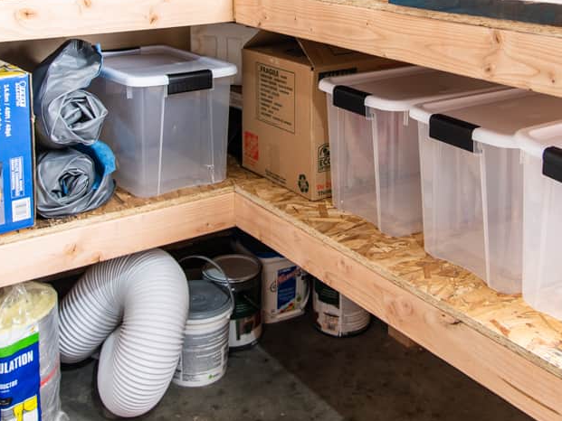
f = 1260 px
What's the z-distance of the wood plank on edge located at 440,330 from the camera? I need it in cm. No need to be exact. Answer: 192 centimeters.
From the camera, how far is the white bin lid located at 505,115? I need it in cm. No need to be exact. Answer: 201 centimeters.
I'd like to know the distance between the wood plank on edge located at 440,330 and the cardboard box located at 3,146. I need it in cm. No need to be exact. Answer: 82 centimeters.
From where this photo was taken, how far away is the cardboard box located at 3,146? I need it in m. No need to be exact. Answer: 2.19 meters.
